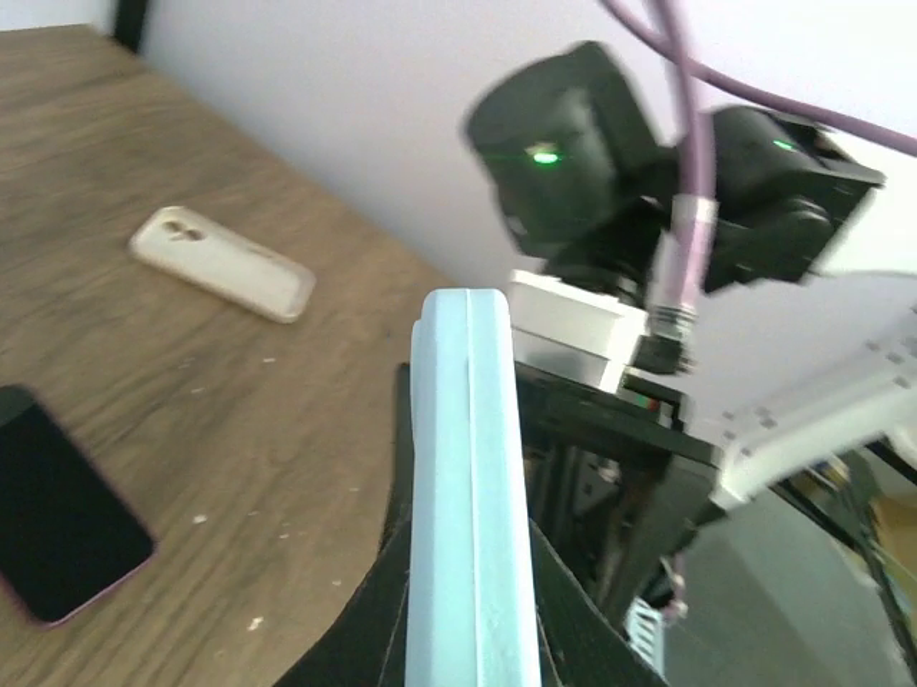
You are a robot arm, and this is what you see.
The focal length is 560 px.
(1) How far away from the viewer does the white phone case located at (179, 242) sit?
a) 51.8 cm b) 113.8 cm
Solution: a) 51.8 cm
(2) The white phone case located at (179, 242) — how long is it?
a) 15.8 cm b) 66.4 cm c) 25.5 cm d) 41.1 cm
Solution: a) 15.8 cm
